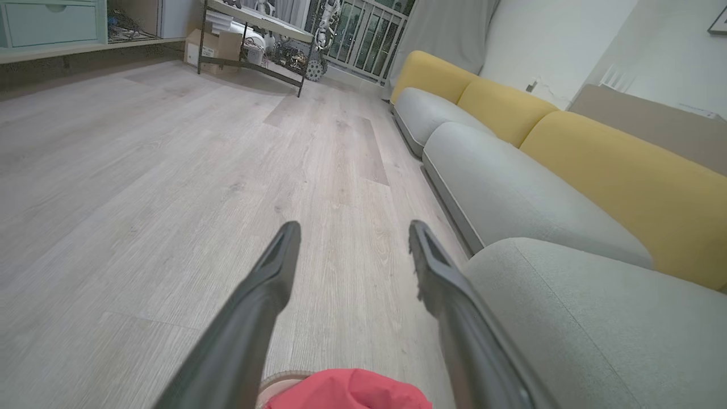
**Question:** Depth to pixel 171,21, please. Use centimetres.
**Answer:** 161.1 cm

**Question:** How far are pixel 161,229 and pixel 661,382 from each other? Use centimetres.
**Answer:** 104.1 cm

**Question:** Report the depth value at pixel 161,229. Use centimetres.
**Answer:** 72.2 cm

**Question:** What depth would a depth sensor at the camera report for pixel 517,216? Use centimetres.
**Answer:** 93.8 cm

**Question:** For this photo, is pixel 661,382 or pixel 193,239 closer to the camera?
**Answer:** Pixel 661,382

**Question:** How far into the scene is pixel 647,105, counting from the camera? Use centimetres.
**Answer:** 140.9 cm

